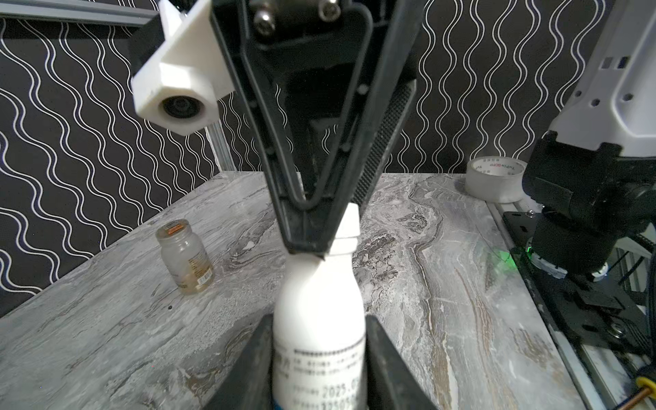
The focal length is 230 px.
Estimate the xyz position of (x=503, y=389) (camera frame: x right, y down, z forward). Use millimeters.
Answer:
(155, 158, 197)

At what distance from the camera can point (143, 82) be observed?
0.359ft

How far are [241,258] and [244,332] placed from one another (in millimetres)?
129

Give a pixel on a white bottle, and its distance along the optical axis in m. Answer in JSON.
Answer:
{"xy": [318, 283], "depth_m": 0.075}

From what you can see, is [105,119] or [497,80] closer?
[497,80]

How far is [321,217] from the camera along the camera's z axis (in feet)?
0.229

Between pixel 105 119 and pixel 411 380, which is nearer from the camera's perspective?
pixel 411 380

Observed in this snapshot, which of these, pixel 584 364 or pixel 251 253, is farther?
pixel 251 253

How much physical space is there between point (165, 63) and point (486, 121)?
1.921 ft

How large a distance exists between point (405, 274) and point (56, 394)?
1.346 ft

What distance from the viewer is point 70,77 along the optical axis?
1.455 ft

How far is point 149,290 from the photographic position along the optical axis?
351mm

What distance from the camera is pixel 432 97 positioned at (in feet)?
1.667

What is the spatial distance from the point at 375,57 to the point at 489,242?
1.224ft

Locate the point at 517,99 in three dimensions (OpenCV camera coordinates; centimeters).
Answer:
(39.1, -17.3, 45.9)

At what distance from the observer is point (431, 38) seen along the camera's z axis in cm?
45.7

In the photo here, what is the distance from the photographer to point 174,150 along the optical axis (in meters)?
0.639

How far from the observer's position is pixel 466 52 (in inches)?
17.68
